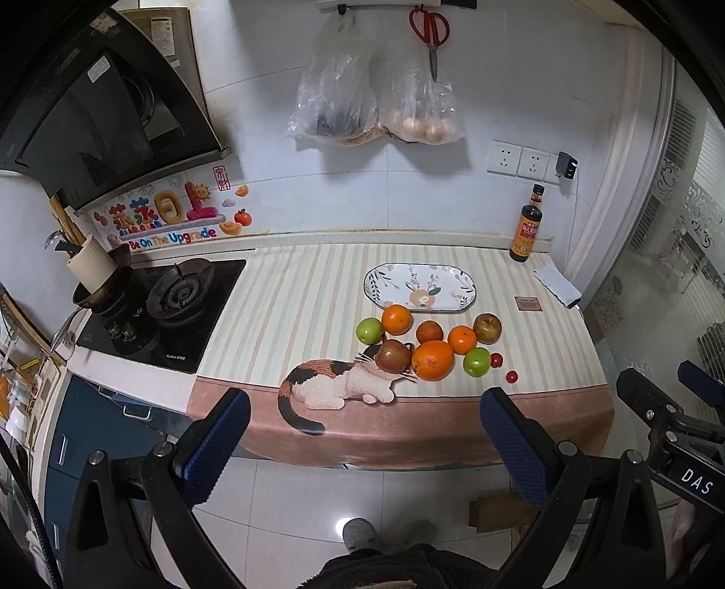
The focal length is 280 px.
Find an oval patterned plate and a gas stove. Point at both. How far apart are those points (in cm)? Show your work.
Oval patterned plate: pixel (420, 287), depth ≈ 68.3 cm
Gas stove: pixel (175, 308), depth ≈ 66.3 cm
Offset in the image plane ≈ 68.3 cm
Depth offset = 68.3 − 66.3 = 2.0 cm
Straight-line distance = √(offset in the image plane² + depth offset²) = √(68.3² + 2.0²) = 68.3 cm
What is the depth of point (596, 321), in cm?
66.5
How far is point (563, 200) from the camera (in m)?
0.63
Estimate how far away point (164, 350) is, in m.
0.59
